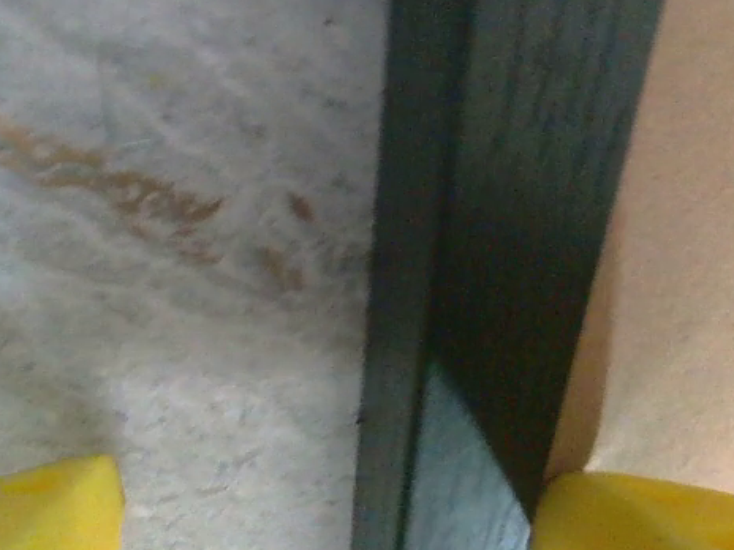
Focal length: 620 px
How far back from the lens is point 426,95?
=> approx. 0.061 m
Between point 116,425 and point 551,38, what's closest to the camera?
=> point 551,38
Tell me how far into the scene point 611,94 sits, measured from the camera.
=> approx. 0.063 m
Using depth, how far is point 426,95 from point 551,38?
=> approx. 0.013 m
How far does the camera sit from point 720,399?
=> approx. 0.106 m
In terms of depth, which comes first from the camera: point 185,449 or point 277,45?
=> point 277,45
